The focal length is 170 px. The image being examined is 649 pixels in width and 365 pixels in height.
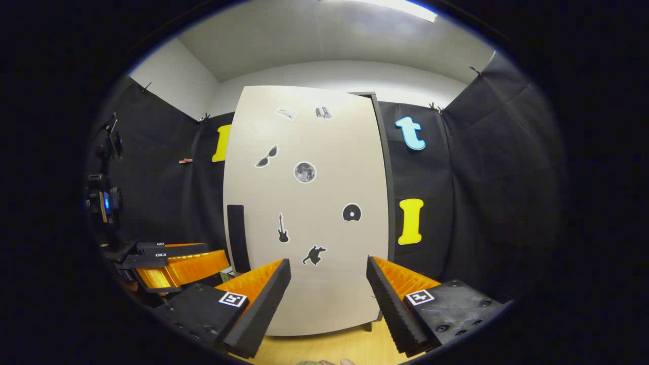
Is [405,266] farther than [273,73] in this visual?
No

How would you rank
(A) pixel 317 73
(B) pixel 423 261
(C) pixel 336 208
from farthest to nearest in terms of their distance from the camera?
(A) pixel 317 73
(B) pixel 423 261
(C) pixel 336 208

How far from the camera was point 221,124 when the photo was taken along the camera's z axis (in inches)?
35.52

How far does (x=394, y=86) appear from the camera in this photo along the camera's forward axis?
1.175 m

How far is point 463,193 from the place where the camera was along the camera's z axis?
73.6cm

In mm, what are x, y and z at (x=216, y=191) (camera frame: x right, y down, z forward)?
(-649, 39, 818)

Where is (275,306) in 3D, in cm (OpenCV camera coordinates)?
(-3.6, 9.9, 8.3)

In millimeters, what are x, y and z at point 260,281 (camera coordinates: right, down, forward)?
(-49, 80, 95)

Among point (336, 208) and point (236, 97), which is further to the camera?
point (236, 97)

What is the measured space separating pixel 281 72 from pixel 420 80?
1474 mm

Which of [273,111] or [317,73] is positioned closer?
[273,111]

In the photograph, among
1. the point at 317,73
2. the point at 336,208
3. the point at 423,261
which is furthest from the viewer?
the point at 317,73

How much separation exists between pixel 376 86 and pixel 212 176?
156.2 centimetres

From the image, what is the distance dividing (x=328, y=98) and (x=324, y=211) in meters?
0.326

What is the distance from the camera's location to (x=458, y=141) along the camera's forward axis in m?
0.751

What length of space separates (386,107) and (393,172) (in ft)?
1.657

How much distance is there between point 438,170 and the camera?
0.847 meters

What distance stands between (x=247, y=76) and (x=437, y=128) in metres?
2.026

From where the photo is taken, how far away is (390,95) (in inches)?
42.70

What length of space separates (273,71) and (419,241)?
7.299 ft

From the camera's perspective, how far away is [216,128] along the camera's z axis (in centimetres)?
89.9

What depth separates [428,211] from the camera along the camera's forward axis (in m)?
0.829

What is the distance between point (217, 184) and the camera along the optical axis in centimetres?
82.5
